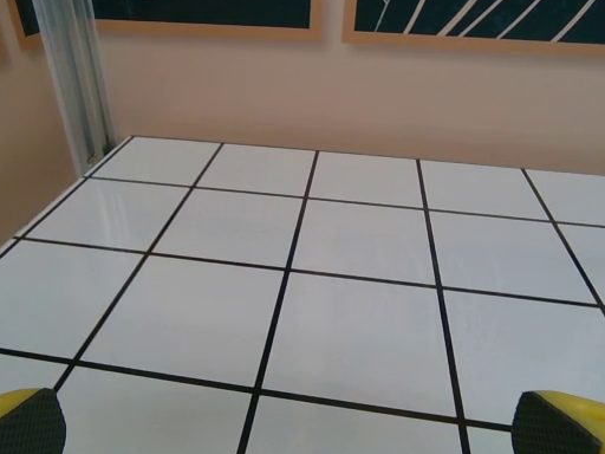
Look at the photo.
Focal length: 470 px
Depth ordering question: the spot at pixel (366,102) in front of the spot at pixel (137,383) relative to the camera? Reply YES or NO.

NO

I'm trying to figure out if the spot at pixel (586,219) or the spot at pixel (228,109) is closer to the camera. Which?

the spot at pixel (586,219)

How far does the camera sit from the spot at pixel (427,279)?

~12.4 inches

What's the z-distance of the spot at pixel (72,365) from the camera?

~9.4 inches

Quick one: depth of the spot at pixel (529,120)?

~18.0 inches

